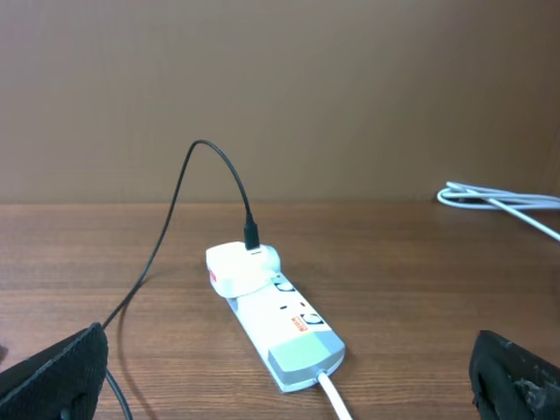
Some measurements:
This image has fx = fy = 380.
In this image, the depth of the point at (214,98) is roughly 572 millimetres.
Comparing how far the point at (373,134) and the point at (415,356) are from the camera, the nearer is the point at (415,356).
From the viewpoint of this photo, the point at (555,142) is 620 millimetres away.
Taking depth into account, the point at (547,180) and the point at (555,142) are 68 millimetres apart.
